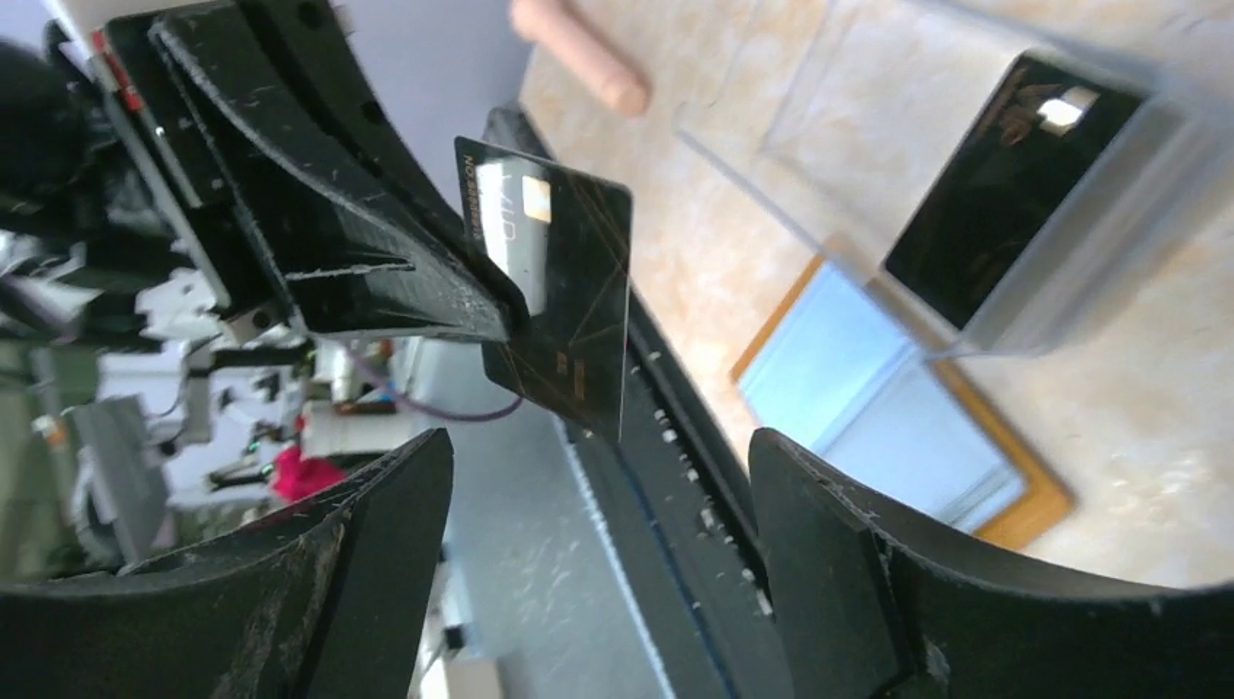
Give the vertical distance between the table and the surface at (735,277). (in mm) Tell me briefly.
Its height is 0 mm.

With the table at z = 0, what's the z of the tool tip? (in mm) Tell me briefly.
I'd estimate 183 mm.

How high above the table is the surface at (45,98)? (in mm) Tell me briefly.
Its height is 314 mm.

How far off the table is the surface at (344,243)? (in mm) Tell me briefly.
It's 229 mm up.

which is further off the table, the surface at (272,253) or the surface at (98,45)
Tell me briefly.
It's the surface at (98,45).

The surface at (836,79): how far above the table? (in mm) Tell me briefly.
It's 0 mm up.

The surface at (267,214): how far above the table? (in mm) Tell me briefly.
Its height is 251 mm.

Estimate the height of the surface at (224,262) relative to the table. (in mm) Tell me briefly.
It's 262 mm up.

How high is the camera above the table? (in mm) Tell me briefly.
It's 258 mm up.

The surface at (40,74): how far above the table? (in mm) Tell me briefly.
It's 316 mm up.

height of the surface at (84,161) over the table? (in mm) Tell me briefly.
Its height is 306 mm.

